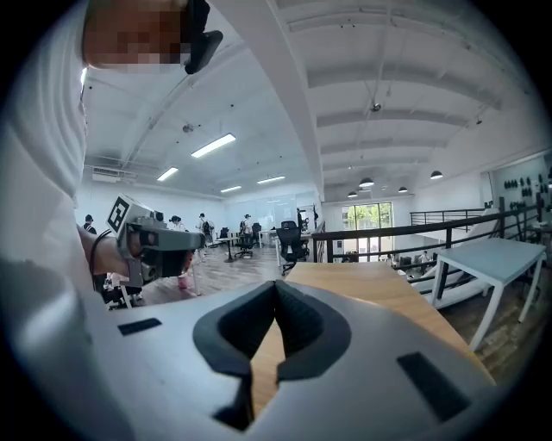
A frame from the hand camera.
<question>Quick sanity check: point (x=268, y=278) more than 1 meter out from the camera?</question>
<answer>Yes.</answer>
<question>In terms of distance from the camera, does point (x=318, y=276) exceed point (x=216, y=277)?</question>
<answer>No.</answer>
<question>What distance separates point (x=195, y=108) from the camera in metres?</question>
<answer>2.0 meters.</answer>
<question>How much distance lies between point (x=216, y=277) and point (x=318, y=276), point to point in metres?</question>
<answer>2.6 meters.</answer>
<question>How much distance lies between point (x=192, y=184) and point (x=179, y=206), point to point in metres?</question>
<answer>1.1 meters.</answer>
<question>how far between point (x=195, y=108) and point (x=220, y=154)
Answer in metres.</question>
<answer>2.1 meters.</answer>
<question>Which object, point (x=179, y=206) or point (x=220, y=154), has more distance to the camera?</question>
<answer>Point (x=179, y=206).</answer>
